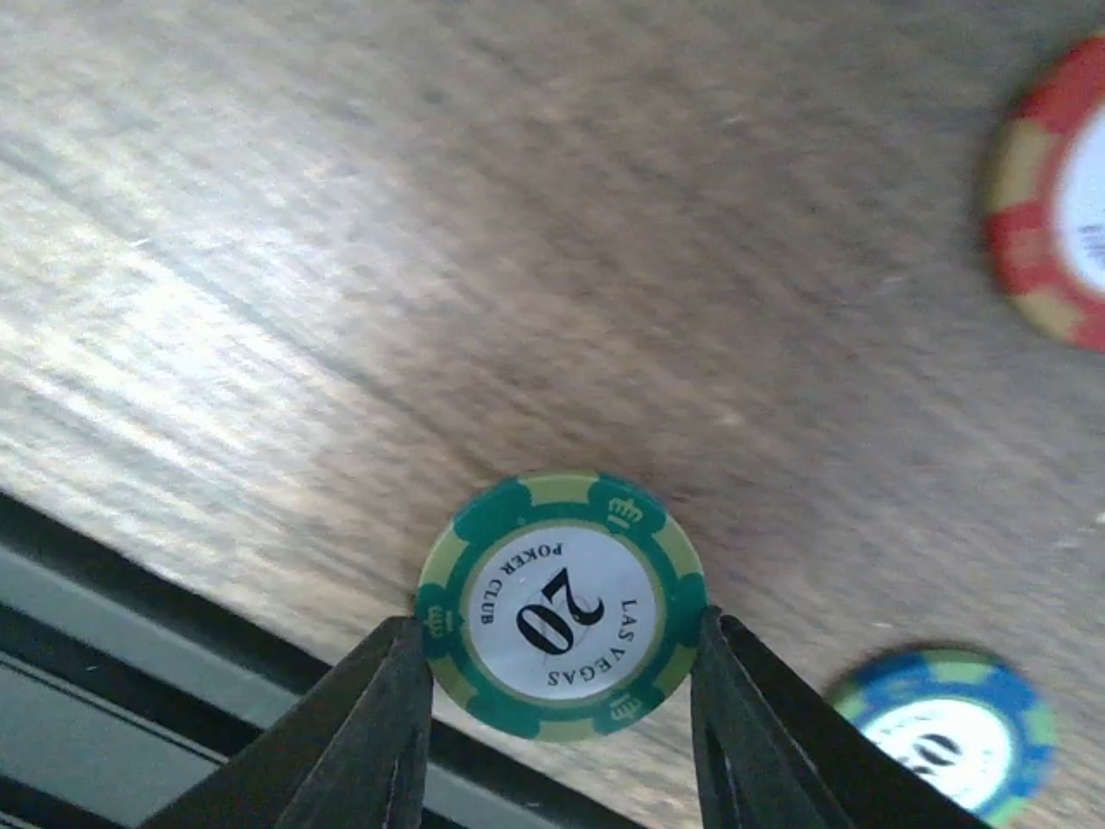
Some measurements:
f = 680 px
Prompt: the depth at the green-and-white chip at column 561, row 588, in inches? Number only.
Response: 3.5

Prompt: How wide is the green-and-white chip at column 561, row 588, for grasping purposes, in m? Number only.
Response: 0.039

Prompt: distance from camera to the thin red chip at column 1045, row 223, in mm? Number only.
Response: 79

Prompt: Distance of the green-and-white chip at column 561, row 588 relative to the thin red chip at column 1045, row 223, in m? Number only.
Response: 0.074

